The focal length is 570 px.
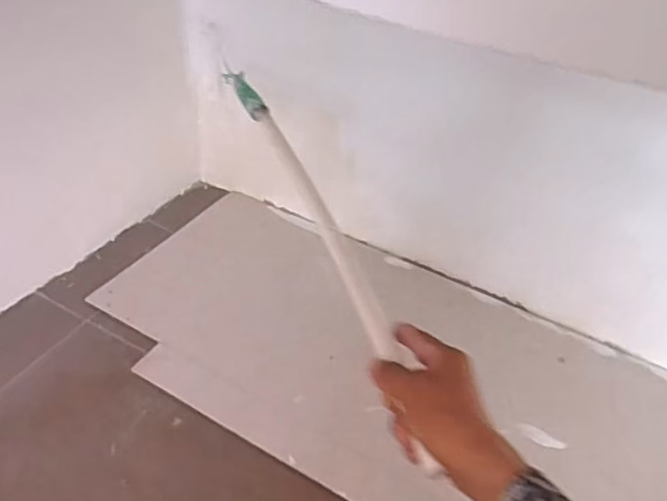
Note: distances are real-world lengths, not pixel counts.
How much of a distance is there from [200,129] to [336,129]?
12.63 inches

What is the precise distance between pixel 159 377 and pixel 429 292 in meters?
0.483

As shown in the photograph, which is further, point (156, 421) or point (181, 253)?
point (181, 253)

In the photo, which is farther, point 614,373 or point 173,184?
point 173,184

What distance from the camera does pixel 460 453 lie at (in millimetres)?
391

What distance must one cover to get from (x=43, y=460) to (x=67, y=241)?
0.419 m

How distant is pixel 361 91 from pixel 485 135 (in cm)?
22.9

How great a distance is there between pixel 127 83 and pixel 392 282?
614 mm

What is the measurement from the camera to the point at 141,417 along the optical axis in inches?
31.55

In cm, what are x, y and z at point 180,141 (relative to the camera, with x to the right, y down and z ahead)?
(-31.7, -22.6, 119.0)

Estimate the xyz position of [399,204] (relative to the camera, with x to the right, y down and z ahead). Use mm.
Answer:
(124, -86, 1066)

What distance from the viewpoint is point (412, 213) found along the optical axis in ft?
3.481

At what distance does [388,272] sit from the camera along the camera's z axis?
1053 millimetres

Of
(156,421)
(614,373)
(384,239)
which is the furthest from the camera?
(384,239)

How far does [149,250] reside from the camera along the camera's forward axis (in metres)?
1.105

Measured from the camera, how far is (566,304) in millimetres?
982

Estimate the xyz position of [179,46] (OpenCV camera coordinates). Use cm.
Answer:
(-29.1, -38.6, 108.6)

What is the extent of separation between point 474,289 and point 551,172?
25.7 centimetres

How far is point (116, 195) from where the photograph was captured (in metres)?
1.095

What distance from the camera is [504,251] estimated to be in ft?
3.284

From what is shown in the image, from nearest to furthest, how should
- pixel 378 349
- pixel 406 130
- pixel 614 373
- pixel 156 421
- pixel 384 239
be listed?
pixel 378 349, pixel 156 421, pixel 614 373, pixel 406 130, pixel 384 239

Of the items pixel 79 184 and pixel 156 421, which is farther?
pixel 79 184

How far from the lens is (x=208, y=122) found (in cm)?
117.2
